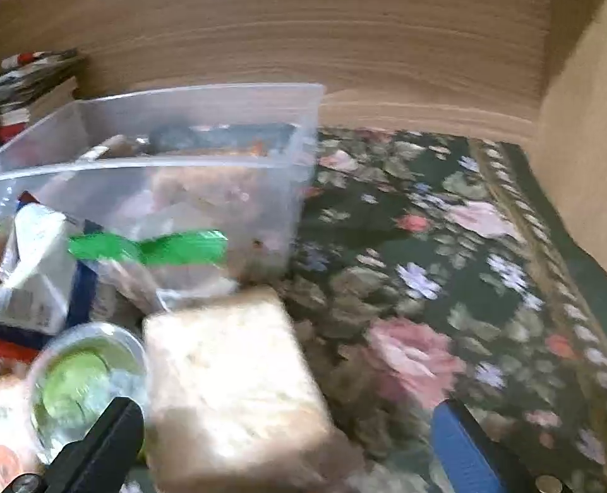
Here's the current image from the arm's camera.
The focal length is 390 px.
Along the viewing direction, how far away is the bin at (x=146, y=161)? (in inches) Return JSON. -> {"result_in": 7.5}
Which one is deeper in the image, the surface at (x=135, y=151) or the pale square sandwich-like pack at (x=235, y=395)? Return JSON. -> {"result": "surface at (x=135, y=151)"}
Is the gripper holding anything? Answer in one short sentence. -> No, its fingers are open and don't appear to be holding anything.
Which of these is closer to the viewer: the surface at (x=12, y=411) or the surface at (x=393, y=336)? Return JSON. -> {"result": "surface at (x=12, y=411)"}
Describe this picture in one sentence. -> An open gripper is over a dark floral cloth, facing a pale square item that looks like bread, a small round clear container with something green in it, some packets and a clear plastic bin with things inside.
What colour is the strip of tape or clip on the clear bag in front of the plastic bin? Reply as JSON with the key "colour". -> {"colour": "green"}
